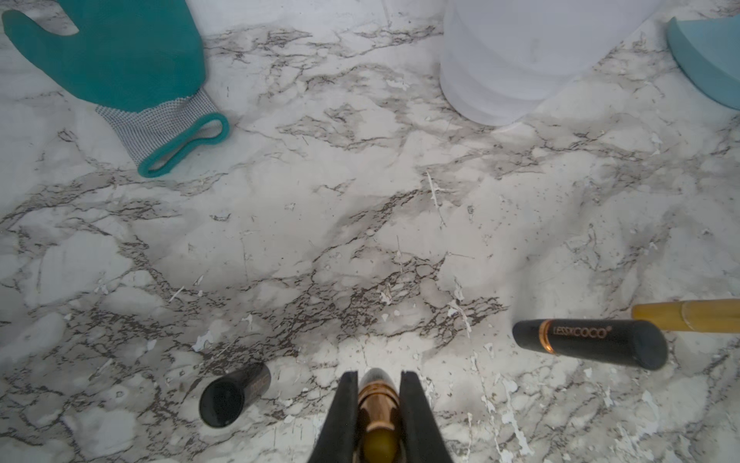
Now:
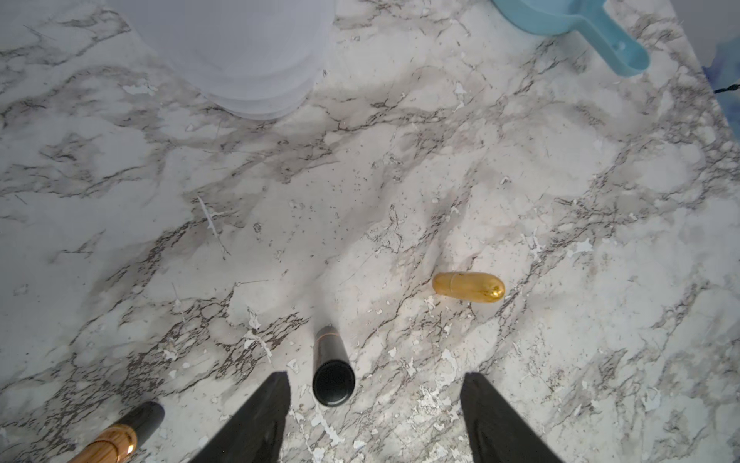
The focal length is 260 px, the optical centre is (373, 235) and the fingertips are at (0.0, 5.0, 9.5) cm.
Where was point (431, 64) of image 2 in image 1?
[628, 112]
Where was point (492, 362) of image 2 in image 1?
[702, 427]
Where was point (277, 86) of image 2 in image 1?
[545, 90]
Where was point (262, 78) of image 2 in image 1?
[548, 76]
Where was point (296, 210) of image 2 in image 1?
[504, 204]
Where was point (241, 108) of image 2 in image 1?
[492, 106]
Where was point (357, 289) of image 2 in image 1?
[554, 294]
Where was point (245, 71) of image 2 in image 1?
[550, 66]
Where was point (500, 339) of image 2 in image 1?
[709, 402]
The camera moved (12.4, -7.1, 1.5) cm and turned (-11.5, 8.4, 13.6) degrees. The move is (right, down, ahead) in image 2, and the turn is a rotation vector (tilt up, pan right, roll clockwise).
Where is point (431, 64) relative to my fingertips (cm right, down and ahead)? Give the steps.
Same point in image 1: (628, 112)
Lens distortion: small
Without the rotation = (628, 112) rotated by (11.5, -8.4, -13.6) degrees = (550, 5)
Disparity in x = 550 − 431 = 119 px
Pixels from centre = 550 − 373 = 177 px
Depth = (focal length × move right − pixels from centre × move ahead) ÷ disparity = (260 × 12.4 − 177 × 1.5) ÷ 119 = (3224 − 265.5) ÷ 119 = 2958.5 ÷ 119 = 24.9 cm
Right of the camera ≈ 5.5 cm
Down from the camera ≈ -15.5 cm
From the fingertips = (right, down, depth) − fingertips = (5.5, -15.5, 24.9) − (0.0, 5.0, 9.5) = (5.5, -20.5, 15.4) cm
Between the fingers? no
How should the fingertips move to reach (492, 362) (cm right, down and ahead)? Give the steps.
Same point in image 1: (702, 427)
Lens distortion: small
Without the rotation = (702, 427) rotated by (11.5, -8.4, -13.6) degrees = (619, 278)
Disparity in x = 619 − 492 = 127 px
Pixels from centre = 619 − 373 = 246 px
Depth = (focal length × move right − pixels from centre × move ahead) ÷ disparity = (260 × 12.4 − 246 × 1.5) ÷ 127 = (3224 − 369) ÷ 127 = 2855 ÷ 127 = 22.5 cm
Right of the camera ≈ 10.3 cm
Down from the camera ≈ 10.2 cm
From the fingertips = (right, down, depth) − fingertips = (10.3, 10.2, 22.5) − (0.0, 5.0, 9.5) = (10.3, 5.2, 13.0) cm
Between the fingers? no
